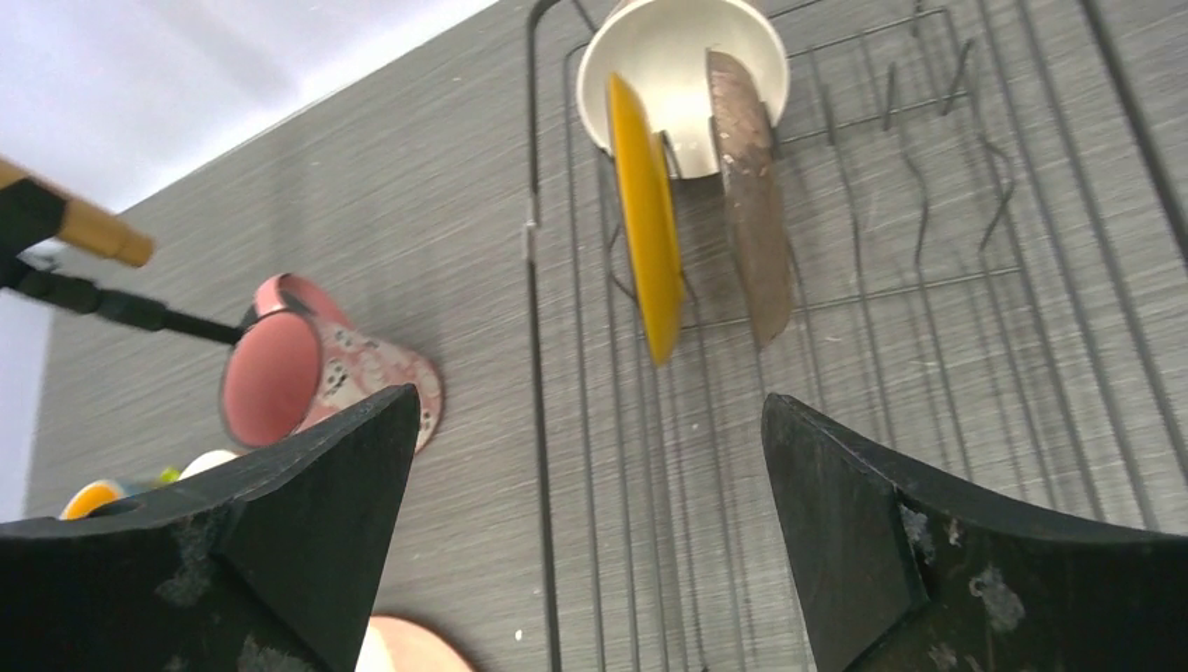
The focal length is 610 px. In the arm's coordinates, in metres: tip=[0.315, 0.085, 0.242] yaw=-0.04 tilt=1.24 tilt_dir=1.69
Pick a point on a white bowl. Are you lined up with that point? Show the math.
White bowl: at (657, 34)
Spot straight below the gripper: (762, 481)
Offset right in the image ≈ -0.012 m
Offset up in the image ≈ 0.219 m
Image right, in the arm's axes = (cos(yaw), sin(yaw)) = (cos(-0.04), sin(-0.04)) = (0.999, -0.040)
Image up, in the arm's axes = (-sin(yaw), cos(yaw)) = (0.040, 0.999)
Move = offset right · image right + offset up · image up = -0.012 · (0.999, -0.040) + 0.219 · (0.040, 0.999) = (-0.003, 0.219) m
New position = tip + move = (0.315, 0.085) + (-0.003, 0.219) = (0.312, 0.304) m
Length of the move = √((-0.003)² + 0.219²) = 0.219 m
Lined up (within 0.02 m)? 0.219 ≥ 0.02, so no
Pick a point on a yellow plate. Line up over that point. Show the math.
Yellow plate: at (640, 167)
Spot straight below the gripper: (762, 481)
Offset right in the image ≈ -0.011 m
Offset up in the image ≈ 0.116 m
Image right, in the arm's axes = (cos(yaw), sin(yaw)) = (cos(-0.04), sin(-0.04)) = (0.999, -0.040)
Image up, in the arm's axes = (-sin(yaw), cos(yaw)) = (0.040, 0.999)
Move = offset right · image right + offset up · image up = -0.011 · (0.999, -0.040) + 0.116 · (0.040, 0.999) = (-0.006, 0.116) m
New position = tip + move = (0.315, 0.085) + (-0.006, 0.116) = (0.309, 0.201) m
Length of the move = √((-0.006)² + 0.116²) = 0.116 m
Lined up to begin with (within 0.02 m)? 0.116 ≥ 0.02, so no
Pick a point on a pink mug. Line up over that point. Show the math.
Pink mug: at (307, 367)
Spot straight below the gripper: (762, 481)
Offset right in the image ≈ -0.237 m
Offset up in the image ≈ 0.065 m
Image right, in the arm's axes = (cos(yaw), sin(yaw)) = (cos(-0.04), sin(-0.04)) = (0.999, -0.040)
Image up, in the arm's axes = (-sin(yaw), cos(yaw)) = (0.040, 0.999)
Move = offset right · image right + offset up · image up = -0.237 · (0.999, -0.040) + 0.065 · (0.040, 0.999) = (-0.234, 0.074) m
New position = tip + move = (0.315, 0.085) + (-0.234, 0.074) = (0.081, 0.159) m
Length of the move = √((-0.234)² + 0.074²) = 0.245 m
Lined up to begin with (within 0.02 m)? 0.245 ≥ 0.02, so no
